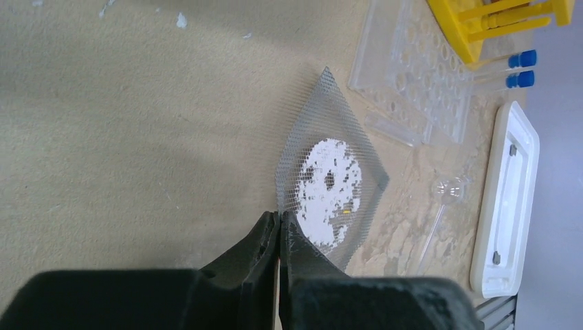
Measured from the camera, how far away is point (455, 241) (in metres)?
0.377

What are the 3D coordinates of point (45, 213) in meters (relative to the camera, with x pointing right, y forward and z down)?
(-0.097, 0.114, 0.018)

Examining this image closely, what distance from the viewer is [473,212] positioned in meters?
0.411

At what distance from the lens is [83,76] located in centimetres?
11.9

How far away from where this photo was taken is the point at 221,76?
0.516ft

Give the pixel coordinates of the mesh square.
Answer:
(331, 171)

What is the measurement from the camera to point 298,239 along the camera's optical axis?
103 mm

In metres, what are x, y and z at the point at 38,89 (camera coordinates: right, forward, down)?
(-0.097, 0.111, -0.030)

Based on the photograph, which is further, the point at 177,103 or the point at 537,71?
the point at 537,71

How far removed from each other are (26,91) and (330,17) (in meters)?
0.176

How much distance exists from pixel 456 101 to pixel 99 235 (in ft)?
1.196

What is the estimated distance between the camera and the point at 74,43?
116 mm

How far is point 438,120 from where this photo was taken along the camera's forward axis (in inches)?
12.68

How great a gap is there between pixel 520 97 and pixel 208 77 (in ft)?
1.919

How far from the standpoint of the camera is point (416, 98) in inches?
11.26

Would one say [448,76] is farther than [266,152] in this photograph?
Yes

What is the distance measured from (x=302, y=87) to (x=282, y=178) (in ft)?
0.200

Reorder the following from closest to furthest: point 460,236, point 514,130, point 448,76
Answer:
point 448,76 → point 460,236 → point 514,130
